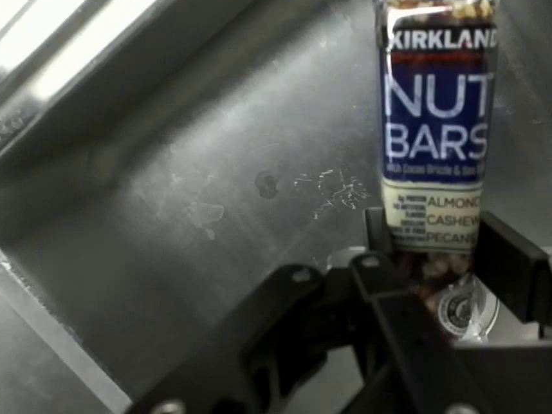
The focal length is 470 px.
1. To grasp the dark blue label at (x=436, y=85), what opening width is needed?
1.1 in
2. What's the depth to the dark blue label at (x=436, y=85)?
5.0 in
